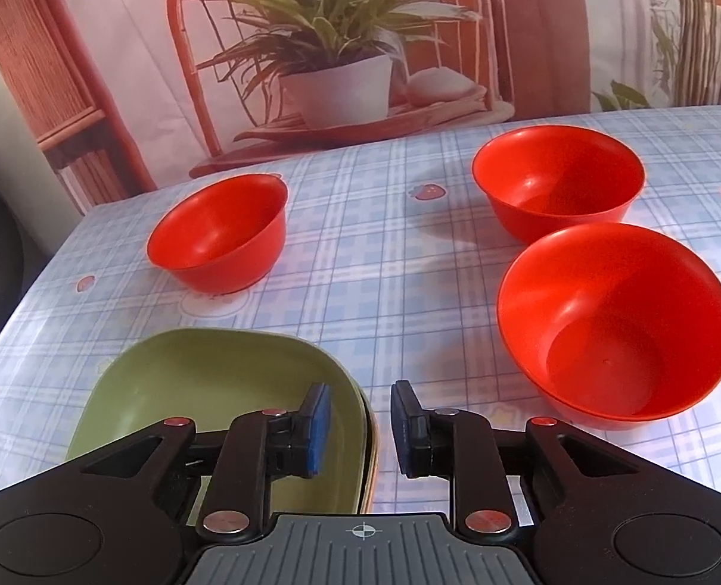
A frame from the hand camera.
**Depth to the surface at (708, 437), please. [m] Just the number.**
0.162

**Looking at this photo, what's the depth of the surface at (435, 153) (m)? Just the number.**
0.413

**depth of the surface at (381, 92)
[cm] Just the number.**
52.5

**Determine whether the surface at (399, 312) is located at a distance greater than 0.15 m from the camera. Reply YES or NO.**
YES.

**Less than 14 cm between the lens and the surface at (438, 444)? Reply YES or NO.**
YES.

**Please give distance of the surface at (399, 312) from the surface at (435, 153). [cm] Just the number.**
20.5

